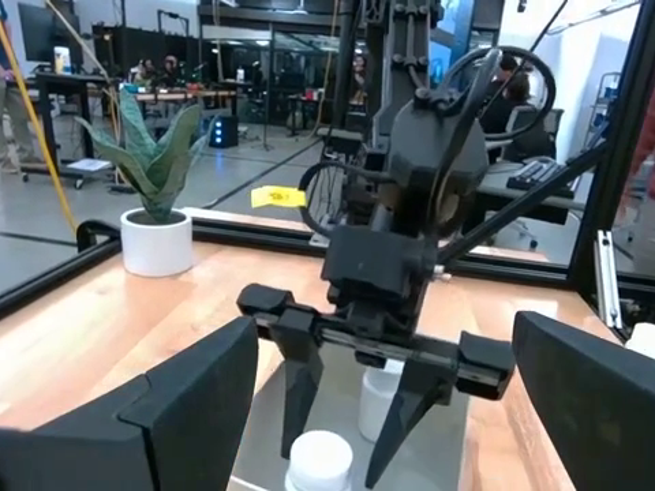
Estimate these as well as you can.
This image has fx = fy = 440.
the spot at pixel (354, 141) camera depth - 1238 millimetres
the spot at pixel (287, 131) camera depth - 5183 millimetres
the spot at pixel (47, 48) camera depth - 3862 millimetres
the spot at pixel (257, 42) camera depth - 4889 millimetres
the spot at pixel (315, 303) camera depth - 592 millimetres
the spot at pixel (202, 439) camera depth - 75 millimetres
